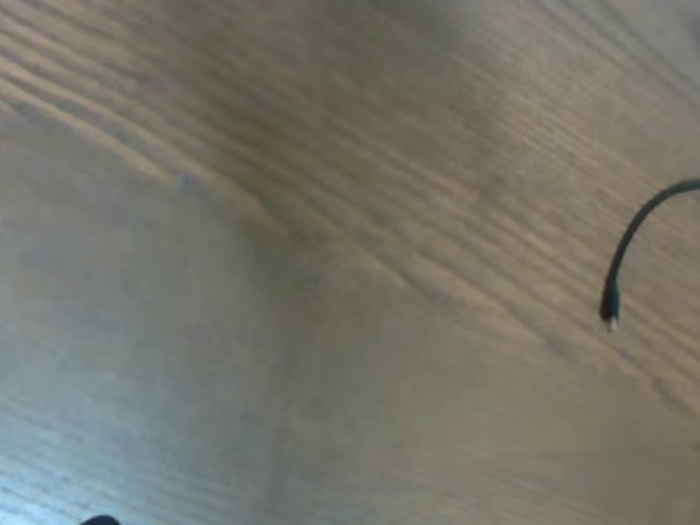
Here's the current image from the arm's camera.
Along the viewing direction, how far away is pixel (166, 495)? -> 375 mm
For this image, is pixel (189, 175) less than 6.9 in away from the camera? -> No
